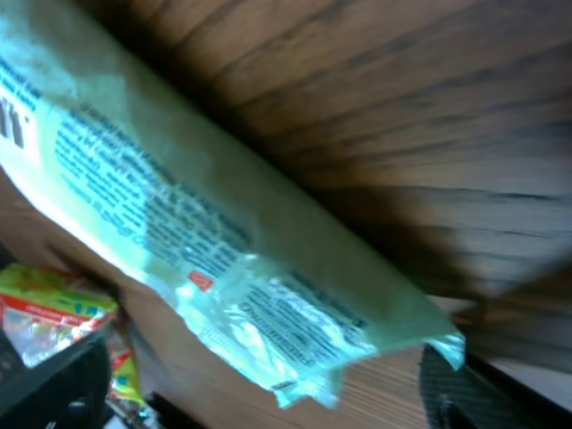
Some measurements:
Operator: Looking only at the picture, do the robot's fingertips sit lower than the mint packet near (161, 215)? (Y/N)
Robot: Y
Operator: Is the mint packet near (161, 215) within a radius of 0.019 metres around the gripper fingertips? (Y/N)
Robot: N
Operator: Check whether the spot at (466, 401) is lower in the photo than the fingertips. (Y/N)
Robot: Y
